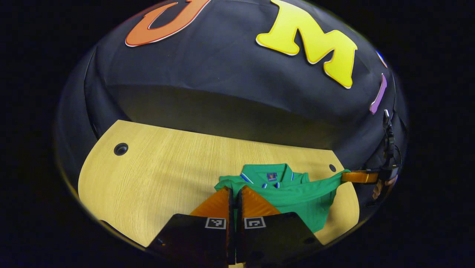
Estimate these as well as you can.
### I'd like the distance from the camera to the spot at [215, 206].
~9.2 centimeters.

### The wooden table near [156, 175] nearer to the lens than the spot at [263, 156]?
Yes.

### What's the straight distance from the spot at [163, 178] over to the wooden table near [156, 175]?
~2.5 centimeters.

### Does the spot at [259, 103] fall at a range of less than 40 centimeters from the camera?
Yes.

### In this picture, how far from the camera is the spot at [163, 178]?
~24.3 centimeters.

